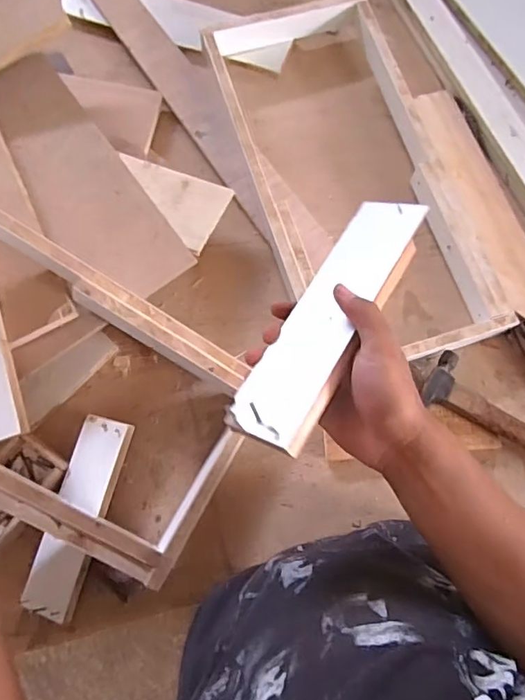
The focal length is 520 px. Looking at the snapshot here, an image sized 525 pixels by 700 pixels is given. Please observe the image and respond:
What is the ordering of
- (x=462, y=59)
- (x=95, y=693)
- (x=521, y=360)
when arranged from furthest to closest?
1. (x=95, y=693)
2. (x=462, y=59)
3. (x=521, y=360)

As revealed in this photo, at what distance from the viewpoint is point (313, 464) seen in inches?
27.57

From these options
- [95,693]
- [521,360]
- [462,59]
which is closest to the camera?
[521,360]

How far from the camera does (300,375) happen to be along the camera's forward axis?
398 mm

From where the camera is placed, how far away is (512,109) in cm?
80.3

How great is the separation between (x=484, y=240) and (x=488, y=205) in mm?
57

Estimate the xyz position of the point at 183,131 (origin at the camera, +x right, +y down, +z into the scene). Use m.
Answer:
(-0.127, -0.349, 0.839)

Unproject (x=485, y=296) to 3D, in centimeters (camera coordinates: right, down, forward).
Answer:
(30.7, -7.3, 71.0)

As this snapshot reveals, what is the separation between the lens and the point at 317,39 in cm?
87.7

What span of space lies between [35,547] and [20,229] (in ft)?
1.296

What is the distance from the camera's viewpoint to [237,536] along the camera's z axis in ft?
2.236

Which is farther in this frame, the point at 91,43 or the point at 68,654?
the point at 68,654

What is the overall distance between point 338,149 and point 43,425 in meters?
0.609

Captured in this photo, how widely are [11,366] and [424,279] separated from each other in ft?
1.909

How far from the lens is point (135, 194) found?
0.727 meters

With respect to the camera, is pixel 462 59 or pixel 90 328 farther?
pixel 462 59

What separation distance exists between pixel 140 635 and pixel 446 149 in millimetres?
1267

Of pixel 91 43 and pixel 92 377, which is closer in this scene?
pixel 92 377

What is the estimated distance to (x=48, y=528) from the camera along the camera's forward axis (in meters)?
0.580

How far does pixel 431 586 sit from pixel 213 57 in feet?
2.547

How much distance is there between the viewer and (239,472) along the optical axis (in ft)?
2.274

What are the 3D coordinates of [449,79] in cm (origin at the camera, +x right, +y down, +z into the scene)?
(30.0, -43.5, 82.9)

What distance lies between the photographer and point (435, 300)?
0.766 meters
